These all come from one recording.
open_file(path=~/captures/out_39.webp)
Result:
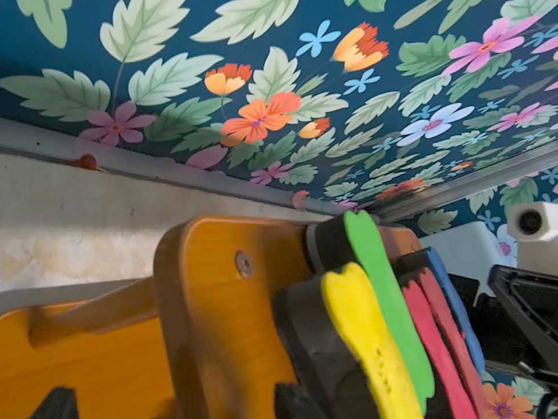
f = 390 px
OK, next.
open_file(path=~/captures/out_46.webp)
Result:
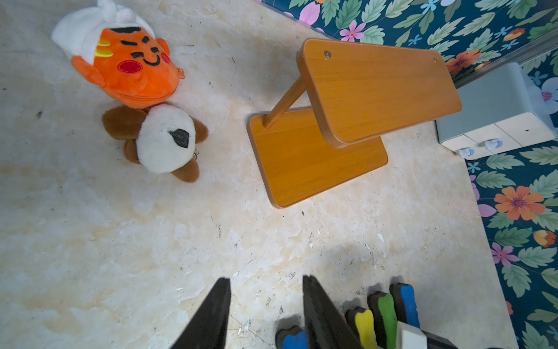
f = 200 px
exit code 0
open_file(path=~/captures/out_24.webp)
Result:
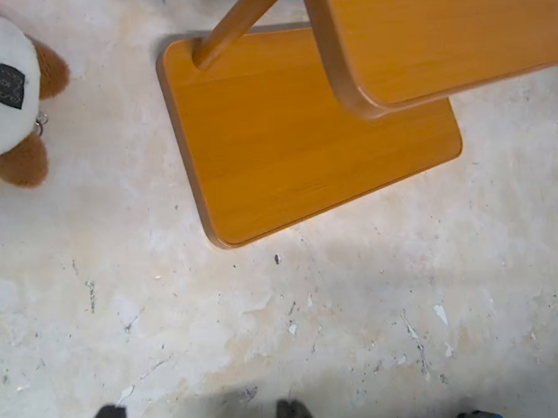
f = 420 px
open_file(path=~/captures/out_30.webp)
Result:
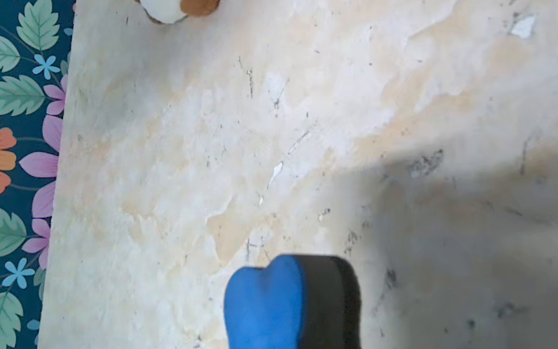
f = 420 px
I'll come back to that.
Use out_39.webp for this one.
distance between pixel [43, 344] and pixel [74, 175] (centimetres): 11.5
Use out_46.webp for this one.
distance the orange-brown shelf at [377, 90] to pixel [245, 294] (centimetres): 26.6
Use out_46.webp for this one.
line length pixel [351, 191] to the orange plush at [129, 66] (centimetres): 35.8
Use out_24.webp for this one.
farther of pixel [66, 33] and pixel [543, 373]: pixel [543, 373]
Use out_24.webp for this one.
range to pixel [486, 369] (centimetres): 42.6
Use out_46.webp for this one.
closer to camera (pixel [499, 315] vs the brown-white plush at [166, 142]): brown-white plush at [166, 142]
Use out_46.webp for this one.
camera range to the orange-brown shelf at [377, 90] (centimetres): 20.5
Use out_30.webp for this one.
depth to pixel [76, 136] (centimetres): 45.1
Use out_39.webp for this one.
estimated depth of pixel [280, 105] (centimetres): 35.9
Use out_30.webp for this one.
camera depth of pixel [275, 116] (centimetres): 21.6
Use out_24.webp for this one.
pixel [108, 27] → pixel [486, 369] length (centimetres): 42.4
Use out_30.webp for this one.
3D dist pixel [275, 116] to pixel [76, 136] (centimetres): 31.8
